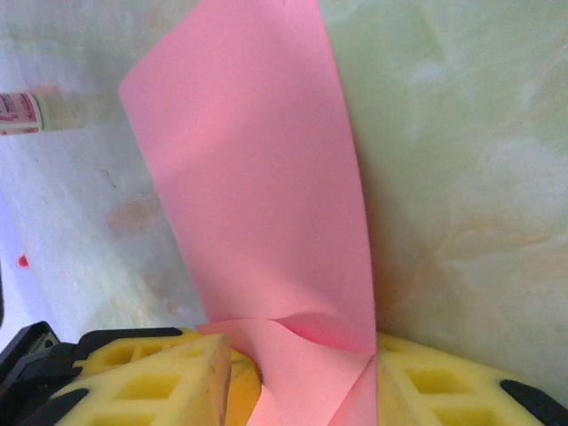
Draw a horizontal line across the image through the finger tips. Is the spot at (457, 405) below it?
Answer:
Yes
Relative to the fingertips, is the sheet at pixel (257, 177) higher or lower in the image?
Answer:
Higher
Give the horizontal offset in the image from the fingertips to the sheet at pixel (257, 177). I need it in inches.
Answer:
0.4 in left
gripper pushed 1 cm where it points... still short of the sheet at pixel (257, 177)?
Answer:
Yes
